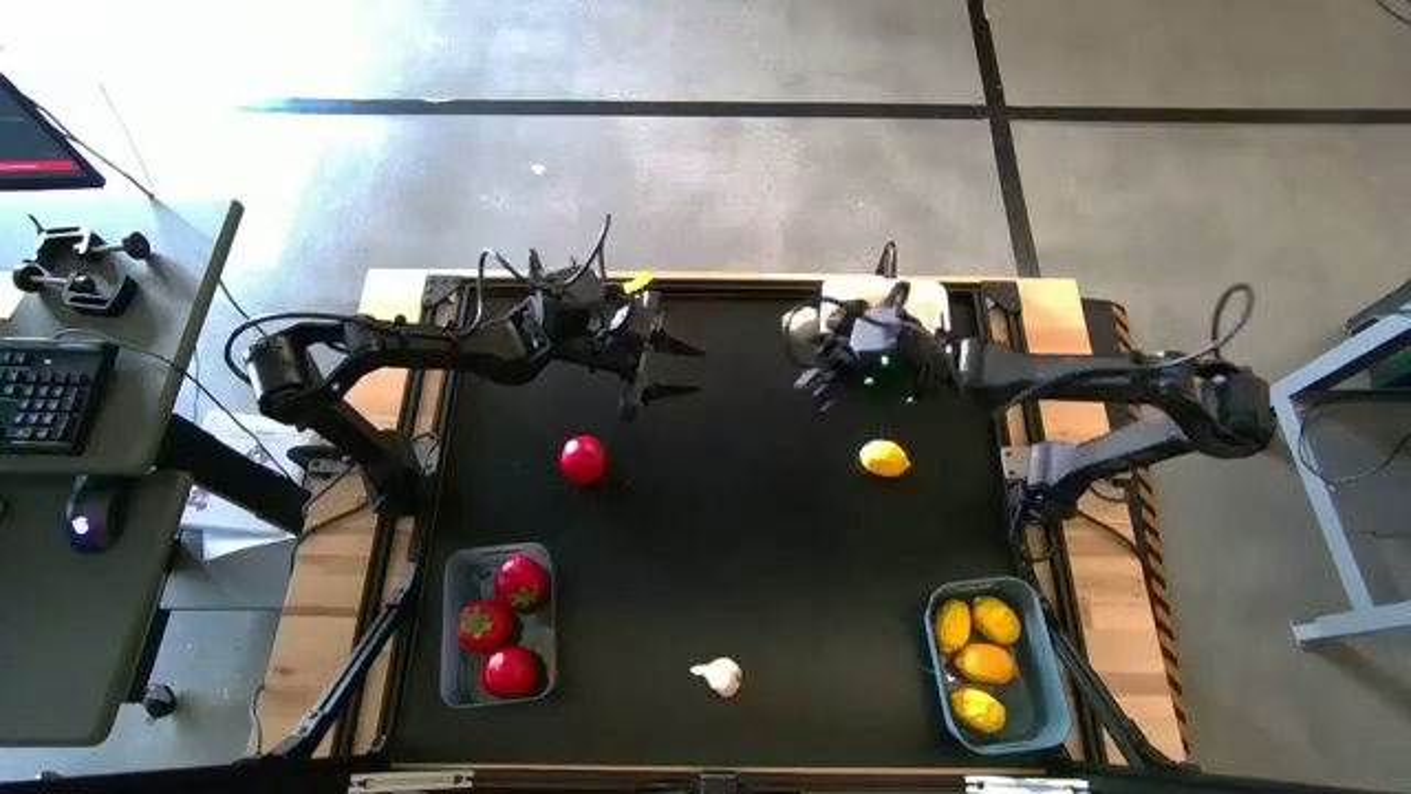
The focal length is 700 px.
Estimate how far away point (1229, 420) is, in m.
0.679
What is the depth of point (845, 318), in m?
0.822
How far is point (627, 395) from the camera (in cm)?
85.5
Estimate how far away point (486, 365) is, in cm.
82.6
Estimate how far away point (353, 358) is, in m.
0.699
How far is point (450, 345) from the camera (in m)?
0.782
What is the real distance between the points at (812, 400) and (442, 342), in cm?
43.3
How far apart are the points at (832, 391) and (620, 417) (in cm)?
26.4
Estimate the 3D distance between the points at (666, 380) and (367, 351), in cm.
35.2
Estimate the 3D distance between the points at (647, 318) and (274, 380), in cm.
39.8
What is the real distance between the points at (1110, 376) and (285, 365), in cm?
81.4
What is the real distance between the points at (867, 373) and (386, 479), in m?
0.623
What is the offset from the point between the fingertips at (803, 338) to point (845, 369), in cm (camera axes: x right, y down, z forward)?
4.1, 4.5, -8.3
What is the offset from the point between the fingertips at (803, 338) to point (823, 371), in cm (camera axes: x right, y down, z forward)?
1.0, 4.9, -10.2
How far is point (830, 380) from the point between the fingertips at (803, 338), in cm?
11.5
